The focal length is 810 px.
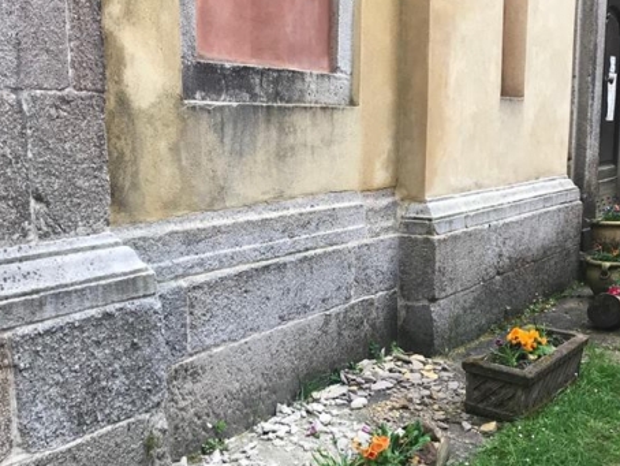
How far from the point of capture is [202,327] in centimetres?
337

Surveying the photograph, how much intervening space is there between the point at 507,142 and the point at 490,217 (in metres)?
0.72

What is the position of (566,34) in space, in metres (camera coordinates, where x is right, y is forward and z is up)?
(1.99, 6.46, 1.53)

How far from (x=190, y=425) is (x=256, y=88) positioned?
5.05 feet

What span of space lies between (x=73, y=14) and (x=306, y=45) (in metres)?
1.73

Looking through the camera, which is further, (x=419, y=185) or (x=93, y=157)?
(x=419, y=185)

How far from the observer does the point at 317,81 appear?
4.15 m

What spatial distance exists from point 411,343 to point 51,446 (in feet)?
8.93

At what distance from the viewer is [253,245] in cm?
369

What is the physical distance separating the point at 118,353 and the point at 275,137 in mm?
1516

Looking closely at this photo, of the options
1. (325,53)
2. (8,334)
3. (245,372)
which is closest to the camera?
(8,334)

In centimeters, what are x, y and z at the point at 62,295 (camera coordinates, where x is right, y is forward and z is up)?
(-77, 250, -20)

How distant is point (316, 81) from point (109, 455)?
2.21m

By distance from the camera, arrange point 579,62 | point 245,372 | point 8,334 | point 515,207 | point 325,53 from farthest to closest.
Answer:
1. point 579,62
2. point 515,207
3. point 325,53
4. point 245,372
5. point 8,334

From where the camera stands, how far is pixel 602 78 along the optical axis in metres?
9.26

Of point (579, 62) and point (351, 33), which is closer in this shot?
point (351, 33)

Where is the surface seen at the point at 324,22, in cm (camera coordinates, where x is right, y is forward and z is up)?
(7, 428, 108)

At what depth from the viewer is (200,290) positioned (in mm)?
3343

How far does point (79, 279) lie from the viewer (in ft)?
8.42

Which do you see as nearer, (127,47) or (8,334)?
(8,334)

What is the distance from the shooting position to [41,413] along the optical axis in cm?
244

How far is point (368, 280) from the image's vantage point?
4.52 meters

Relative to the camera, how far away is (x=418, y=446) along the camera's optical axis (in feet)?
9.67
